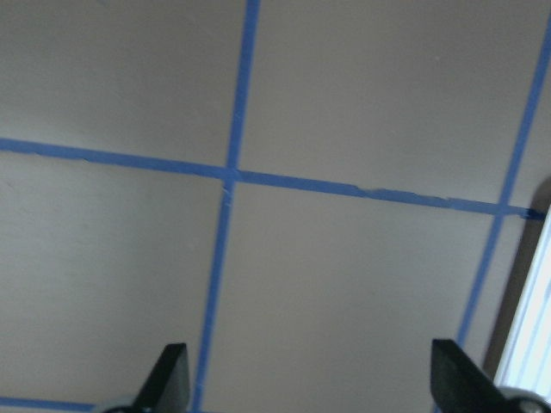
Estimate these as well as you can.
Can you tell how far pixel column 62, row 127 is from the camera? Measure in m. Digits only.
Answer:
0.308
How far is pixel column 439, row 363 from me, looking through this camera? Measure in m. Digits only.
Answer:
0.137
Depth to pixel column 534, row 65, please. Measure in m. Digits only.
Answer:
0.323
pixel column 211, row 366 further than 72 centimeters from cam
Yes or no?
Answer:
no
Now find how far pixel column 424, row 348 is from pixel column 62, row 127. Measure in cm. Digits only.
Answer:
37.5
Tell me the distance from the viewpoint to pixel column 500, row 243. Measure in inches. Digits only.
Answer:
14.3
